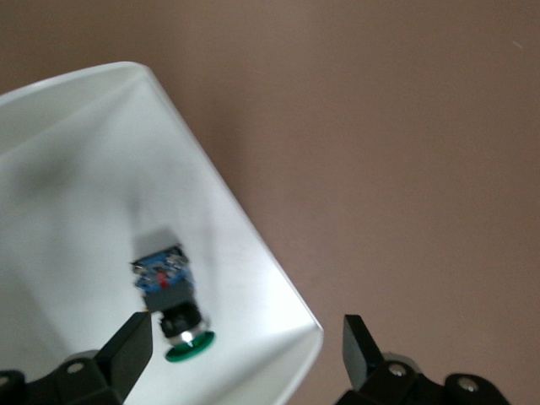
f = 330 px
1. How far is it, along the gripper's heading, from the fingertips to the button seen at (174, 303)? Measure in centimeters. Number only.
8.8
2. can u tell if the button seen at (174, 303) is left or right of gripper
left
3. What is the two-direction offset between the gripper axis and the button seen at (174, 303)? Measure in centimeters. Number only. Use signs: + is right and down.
[-6.5, 2.8]
